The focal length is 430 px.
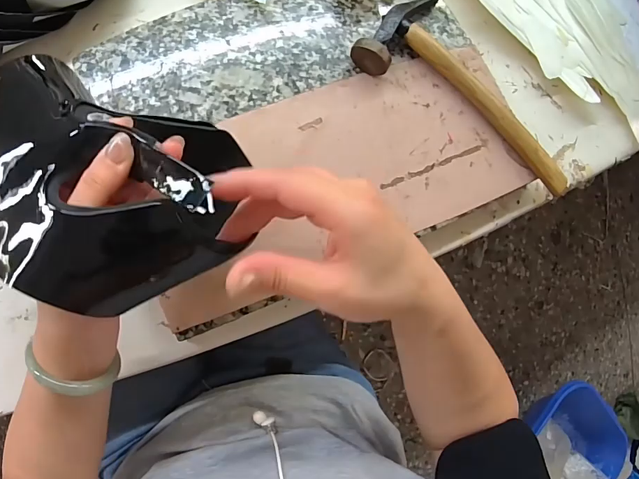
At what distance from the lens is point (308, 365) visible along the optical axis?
44.9cm

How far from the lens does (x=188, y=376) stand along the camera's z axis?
1.481 ft

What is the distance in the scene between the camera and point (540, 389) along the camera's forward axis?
120.2 cm

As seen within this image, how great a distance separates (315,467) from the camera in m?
0.28

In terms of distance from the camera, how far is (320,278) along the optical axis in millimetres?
216

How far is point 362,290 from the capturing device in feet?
0.72

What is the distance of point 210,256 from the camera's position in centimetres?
23.9

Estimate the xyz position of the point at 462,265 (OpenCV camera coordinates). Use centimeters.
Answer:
(40.8, 6.8, 117.2)

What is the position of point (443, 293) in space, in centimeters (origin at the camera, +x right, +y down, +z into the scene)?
(7.4, 3.0, 24.6)

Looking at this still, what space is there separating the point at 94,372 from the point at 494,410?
0.982 feet

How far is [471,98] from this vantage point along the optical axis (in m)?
0.38

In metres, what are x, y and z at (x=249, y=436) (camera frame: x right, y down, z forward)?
(-0.054, 0.170, 0.342)

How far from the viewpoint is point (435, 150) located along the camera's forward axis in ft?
1.24
